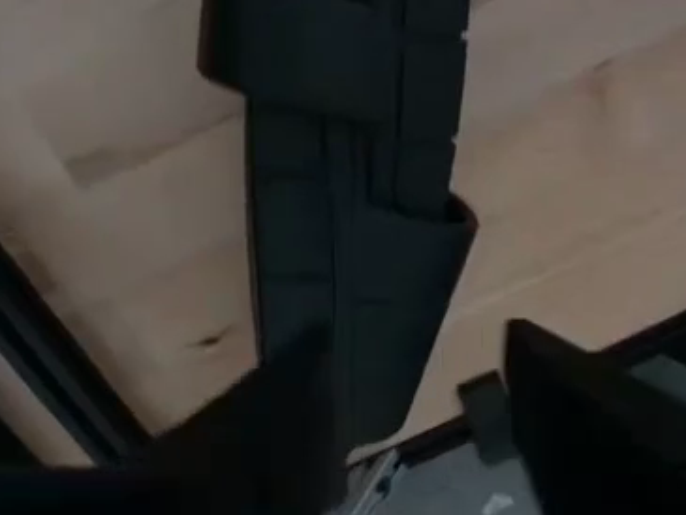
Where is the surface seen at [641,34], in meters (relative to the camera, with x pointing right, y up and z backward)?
(0.137, 0.102, -0.270)

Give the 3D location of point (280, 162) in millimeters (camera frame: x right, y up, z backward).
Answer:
(-17, 26, -166)

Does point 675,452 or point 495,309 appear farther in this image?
point 495,309

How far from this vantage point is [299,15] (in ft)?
0.488

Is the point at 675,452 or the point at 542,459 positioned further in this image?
the point at 542,459

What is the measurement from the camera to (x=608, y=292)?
32.6cm

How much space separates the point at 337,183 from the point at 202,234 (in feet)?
0.435

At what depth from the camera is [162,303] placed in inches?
11.66

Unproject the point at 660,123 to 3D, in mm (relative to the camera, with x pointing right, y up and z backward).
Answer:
(155, 66, -289)

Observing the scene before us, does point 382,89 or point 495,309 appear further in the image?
point 495,309

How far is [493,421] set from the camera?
1.139ft

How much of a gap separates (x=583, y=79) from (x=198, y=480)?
0.272 metres

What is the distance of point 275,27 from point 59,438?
0.257 m

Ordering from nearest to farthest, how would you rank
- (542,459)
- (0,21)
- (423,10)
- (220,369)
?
(542,459)
(423,10)
(0,21)
(220,369)

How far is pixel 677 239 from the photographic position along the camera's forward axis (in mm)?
318

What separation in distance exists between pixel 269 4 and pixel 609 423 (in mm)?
125

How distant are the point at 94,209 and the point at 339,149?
15.4 centimetres

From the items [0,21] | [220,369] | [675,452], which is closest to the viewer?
[675,452]

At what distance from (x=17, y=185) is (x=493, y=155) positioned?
0.696 ft

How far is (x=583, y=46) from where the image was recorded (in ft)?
0.884

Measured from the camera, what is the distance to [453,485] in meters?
0.368

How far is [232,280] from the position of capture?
0.969ft

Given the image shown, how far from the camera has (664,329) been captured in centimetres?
34.0
